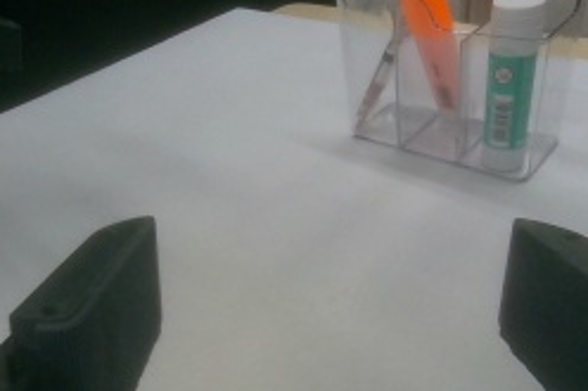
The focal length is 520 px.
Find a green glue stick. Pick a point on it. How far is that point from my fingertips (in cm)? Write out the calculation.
Where the fingertips would meet: at (324, 253), depth ~ 11.2 cm
Green glue stick: at (520, 5), depth ~ 25.5 cm
Forward = object depth - fingertip depth = 25.5 - 11.2 = 14.3 cm
Right of the fingertips ~ 10.9 cm
Down from the fingertips ~ -11.3 cm
Total distance = sqrt(forward**2 + right**2 + down**2) = sqrt(14.3**2 + 10.9**2 + (-11.3)**2) = 21.2 cm
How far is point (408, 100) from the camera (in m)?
0.321
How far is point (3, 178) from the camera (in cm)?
40.6
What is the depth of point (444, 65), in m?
0.290
